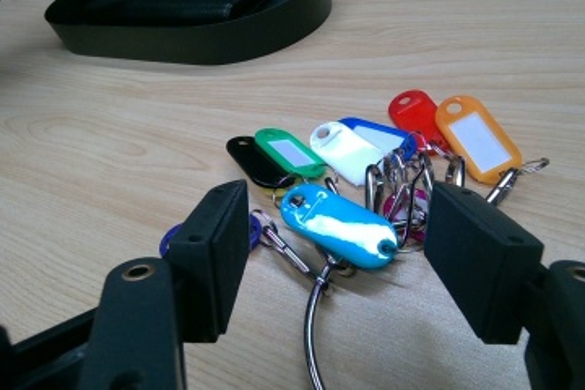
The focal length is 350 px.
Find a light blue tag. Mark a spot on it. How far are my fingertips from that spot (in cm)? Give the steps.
Where the fingertips would meet: pixel (337, 215), depth: about 11.2 cm
Light blue tag: pixel (340, 226), depth: about 13.2 cm
Ahead = object depth - fingertip depth = 13.2 - 11.2 = 2.0 cm
Right of the fingertips: about 0.3 cm
Down from the fingertips: about 0.5 cm
Total distance = sqrt(ahead^2 + right^2 + down^2) = sqrt(2.0^2 + 0.3^2 + 0.5^2) = 2.1 cm
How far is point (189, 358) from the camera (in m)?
0.126
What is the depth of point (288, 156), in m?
0.172
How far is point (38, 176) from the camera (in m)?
0.216
